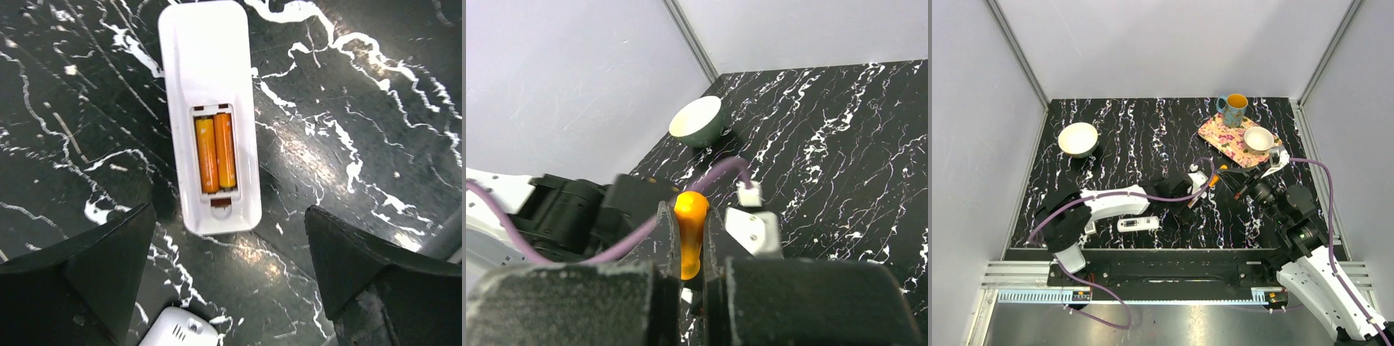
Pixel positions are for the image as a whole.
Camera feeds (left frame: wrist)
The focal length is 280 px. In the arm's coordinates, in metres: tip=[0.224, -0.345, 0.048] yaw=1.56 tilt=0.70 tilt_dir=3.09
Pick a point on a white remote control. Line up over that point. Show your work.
White remote control: at (209, 86)
Going straight down, the gripper lands at: (228, 202)
Offset right in the picture ≈ -0.010 m
Offset up in the picture ≈ 0.066 m
Picture right, in the arm's axes = (cos(yaw), sin(yaw)) = (cos(1.56), sin(1.56)) = (0.011, 1.000)
Picture up, in the arm's axes = (-sin(yaw), cos(yaw)) = (-1.000, 0.011)
Move = offset right * picture right + offset up * picture up = -0.010 * (0.011, 1.000) + 0.066 * (-1.000, 0.011) = (-0.066, -0.009) m
Goal = tip + move = (0.224, -0.345) + (-0.066, -0.009) = (0.158, -0.354) m
Distance to move = sqrt((-0.066)^2 + (-0.009)^2) = 0.067 m
Lined up already (within 0.02 m)? 0.067 >= 0.02, so no
